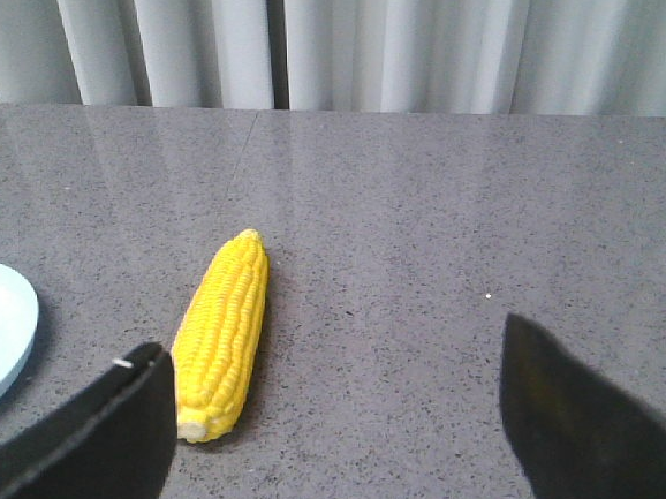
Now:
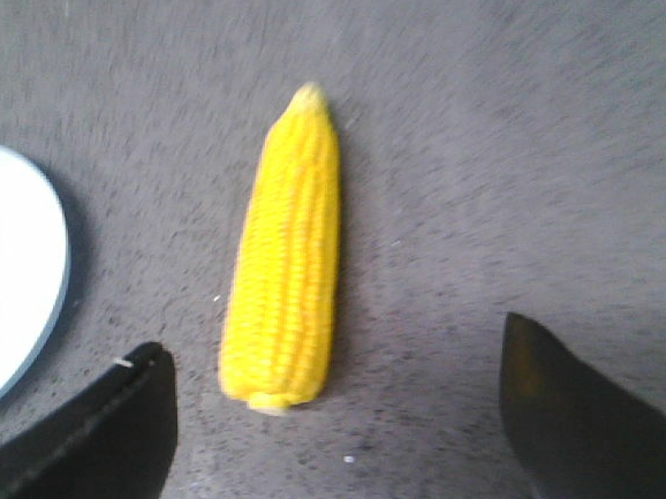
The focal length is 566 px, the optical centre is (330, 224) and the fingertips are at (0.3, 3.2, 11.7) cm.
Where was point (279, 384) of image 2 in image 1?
[204, 394]
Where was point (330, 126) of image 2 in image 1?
[263, 252]
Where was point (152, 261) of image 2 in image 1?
[103, 348]
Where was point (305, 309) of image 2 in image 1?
[232, 348]
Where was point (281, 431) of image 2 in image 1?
[197, 469]
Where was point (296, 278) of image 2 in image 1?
[227, 327]
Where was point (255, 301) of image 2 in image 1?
[193, 339]
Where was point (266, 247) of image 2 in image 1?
[206, 308]
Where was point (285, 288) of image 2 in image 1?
[217, 332]
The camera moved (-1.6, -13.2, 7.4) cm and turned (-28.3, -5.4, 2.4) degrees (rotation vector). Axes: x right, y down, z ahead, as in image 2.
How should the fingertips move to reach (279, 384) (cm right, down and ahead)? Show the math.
Match in image 1: (204, 394)
Lens distortion: small
With the camera's turn undone = (204, 394) rotated by (28.3, 5.4, -2.4) degrees = (263, 111)
Parallax in y = 111 - 384 = -273 px
Pixels from centre = 111 - 224 = -113 px
Depth = (focal length * move down - pixels from centre * move ahead) / parallax = (566 * (-13.2) - (-113) * 7.4) / (-273) = (-7471.2 - (-836.2)) / (-273) = -6635 / (-273) = 24.3 cm
Right of the camera = (x - centre x) * depth / focal length = (279 - 330) * 24.3 / 566 = -2.2 cm
Down from the camera = (y - centre y) * depth / focal length = (384 - 224) * 24.3 / 566 = 6.9 cm
From the fingertips = (right, down, depth) - fingertips = (-2.2, 6.9, 24.3) - (0.3, 3.2, 11.7) = (-2.5, 3.7, 12.6) cm
Would closing now pinch that exact spot? no
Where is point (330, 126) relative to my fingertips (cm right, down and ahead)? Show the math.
Match in image 1: (263, 252)
Lens distortion: small
With the camera's turn undone = (263, 252) rotated by (28.3, 5.4, -2.4) degrees = (309, -43)
Parallax in y = -43 - 126 = -169 px
Pixels from centre = -43 - 224 = -267 px
Depth = (focal length * move down - pixels from centre * move ahead) / parallax = (566 * (-13.2) - (-267) * 7.4) / (-169) = (-7471.2 - (-1975.8)) / (-169) = -5495.4 / (-169) = 32.5 cm
Right of the camera = (x - centre x) * depth / focal length = (330 - 330) * 32.5 / 566 = 0.0 cm
Down from the camera = (y - centre y) * depth / focal length = (126 - 224) * 32.5 / 566 = -5.6 cm
From the fingertips = (right, down, depth) - fingertips = (0.0, -5.6, 32.5) - (0.3, 3.2, 11.7) = (-0.3, -8.8, 20.8) cm
Would closing now pinch that exact spot? no
